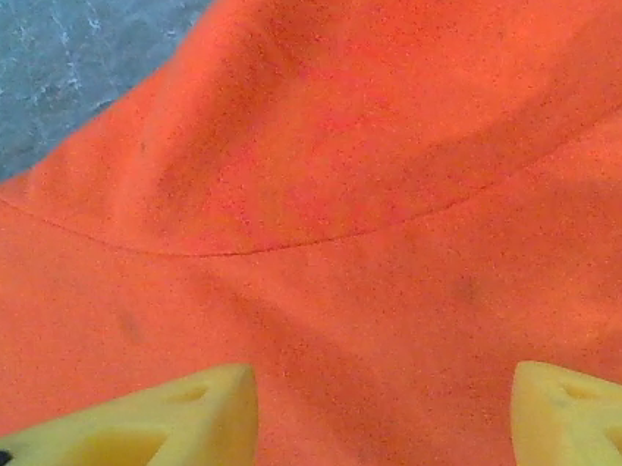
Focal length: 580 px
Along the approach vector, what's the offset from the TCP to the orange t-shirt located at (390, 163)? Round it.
~7 cm
